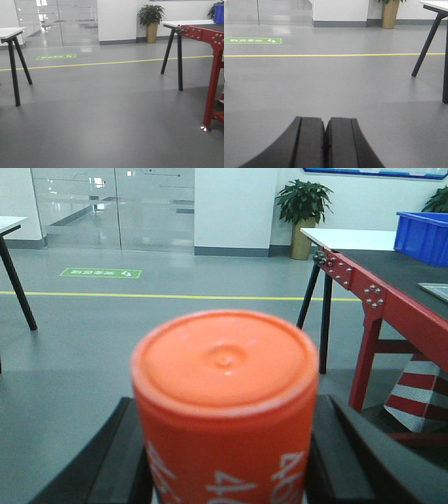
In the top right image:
Between the point at [350, 161] and the point at [296, 122], how far is it (m)? Digits only.
=> 0.04
Which is further into the scene, the point at [399, 106] or the point at [350, 161]?
=> point at [399, 106]
How far is the point at [380, 50] from where the picture was taken (m)? Digits only.
=> 3.36
Out of the point at [244, 158] and the point at [410, 118], which one is the farther away?
=> point at [410, 118]
